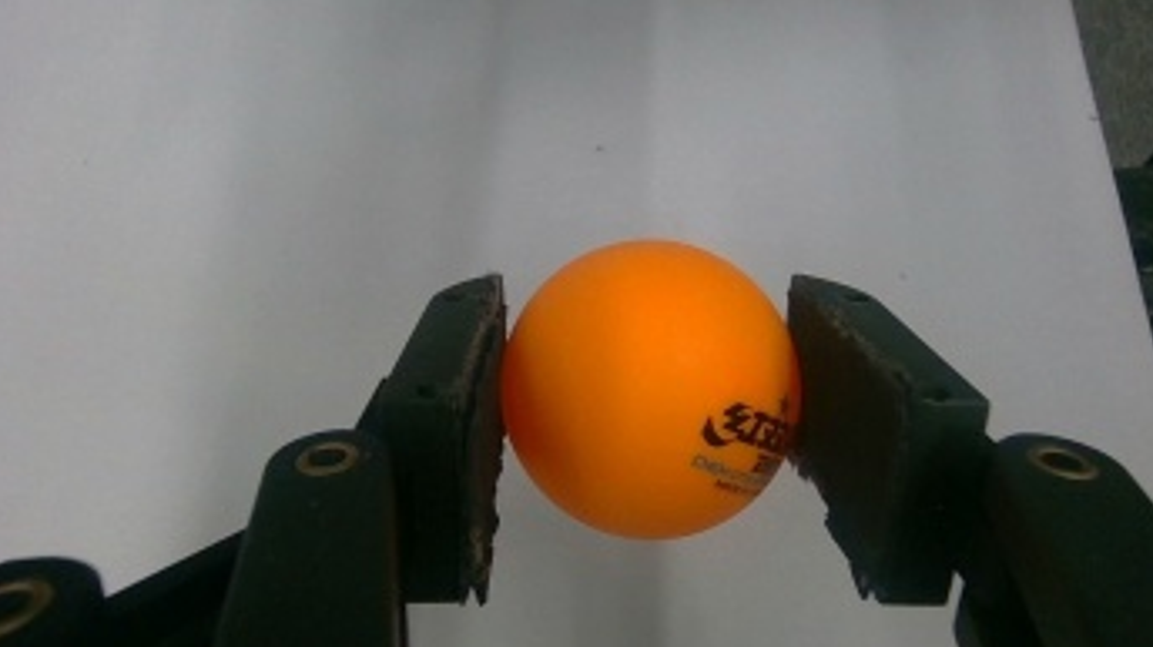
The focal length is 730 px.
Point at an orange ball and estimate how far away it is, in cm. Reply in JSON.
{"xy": [645, 387], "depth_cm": 7.3}
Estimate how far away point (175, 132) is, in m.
0.19
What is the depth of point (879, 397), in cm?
7.4
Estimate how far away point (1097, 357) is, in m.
0.16
